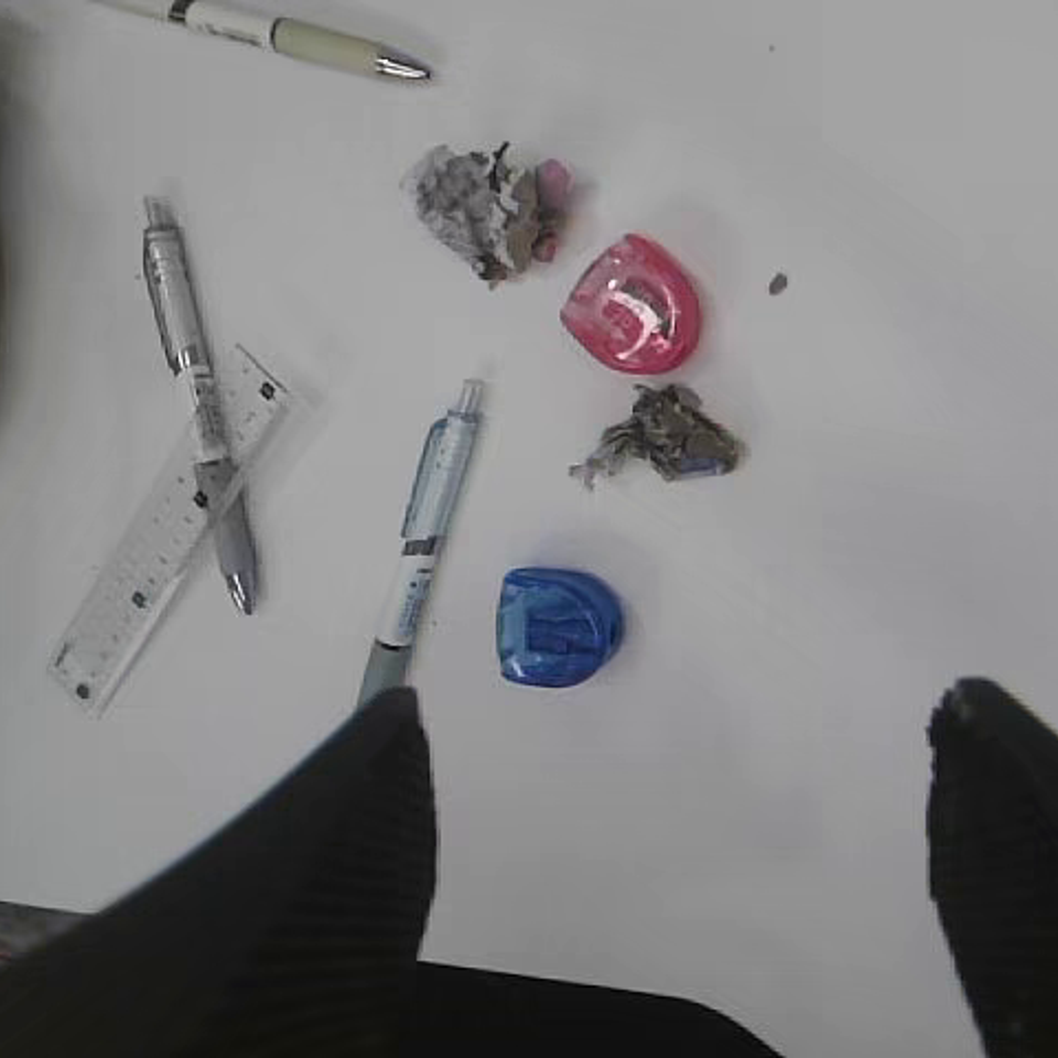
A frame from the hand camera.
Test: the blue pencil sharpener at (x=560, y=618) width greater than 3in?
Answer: no
